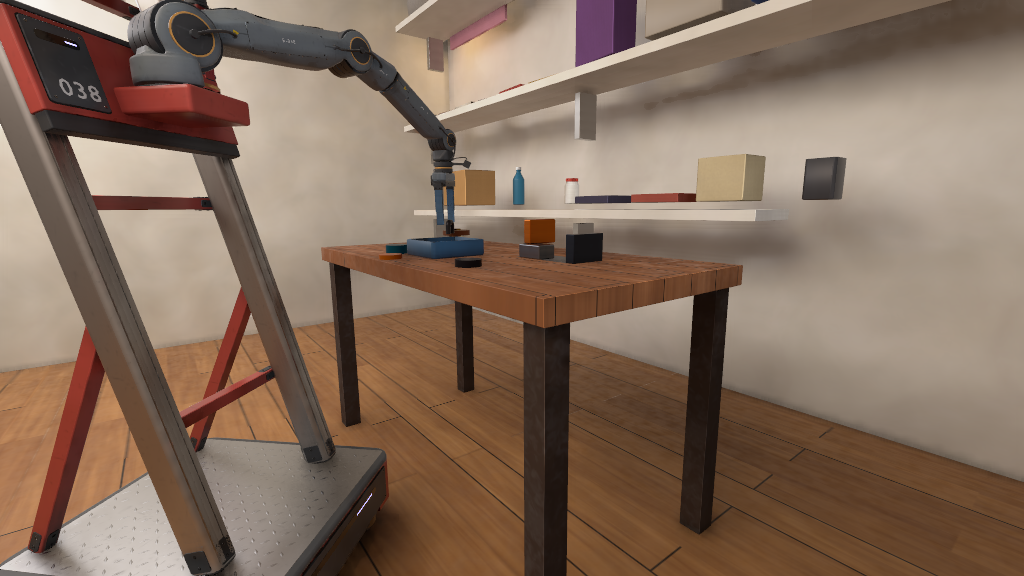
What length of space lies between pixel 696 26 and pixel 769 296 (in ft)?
3.706

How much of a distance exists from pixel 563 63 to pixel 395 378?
210.2 cm

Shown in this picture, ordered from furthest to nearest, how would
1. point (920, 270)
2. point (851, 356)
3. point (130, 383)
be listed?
1. point (851, 356)
2. point (920, 270)
3. point (130, 383)

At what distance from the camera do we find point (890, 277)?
5.347 ft

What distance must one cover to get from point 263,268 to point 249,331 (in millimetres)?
2382

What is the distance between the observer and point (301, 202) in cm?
327.0

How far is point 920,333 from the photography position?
158.1 centimetres

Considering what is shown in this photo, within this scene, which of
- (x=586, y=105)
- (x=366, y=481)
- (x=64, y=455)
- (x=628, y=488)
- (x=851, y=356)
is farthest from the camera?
(x=586, y=105)

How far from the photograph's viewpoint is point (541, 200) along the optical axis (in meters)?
3.075

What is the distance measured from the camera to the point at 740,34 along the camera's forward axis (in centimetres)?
155.1

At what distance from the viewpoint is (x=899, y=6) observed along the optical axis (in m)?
1.342

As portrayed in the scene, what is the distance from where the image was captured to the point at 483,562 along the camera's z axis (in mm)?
1122

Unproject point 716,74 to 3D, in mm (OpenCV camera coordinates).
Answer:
(921, -962, 2042)

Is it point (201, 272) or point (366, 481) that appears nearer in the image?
point (366, 481)

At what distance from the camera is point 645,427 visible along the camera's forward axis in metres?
1.799

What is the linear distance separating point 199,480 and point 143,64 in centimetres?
77.7

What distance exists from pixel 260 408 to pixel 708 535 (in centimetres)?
182.1

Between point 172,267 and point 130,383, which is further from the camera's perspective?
point 172,267

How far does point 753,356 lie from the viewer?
80.81 inches

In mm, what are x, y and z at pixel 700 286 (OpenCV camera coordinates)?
(419, -3, 1007)

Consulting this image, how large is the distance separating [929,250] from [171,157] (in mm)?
3790

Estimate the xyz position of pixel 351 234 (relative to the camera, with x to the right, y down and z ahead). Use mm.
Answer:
(-1245, -415, 3516)

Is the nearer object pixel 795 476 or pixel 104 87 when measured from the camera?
pixel 104 87
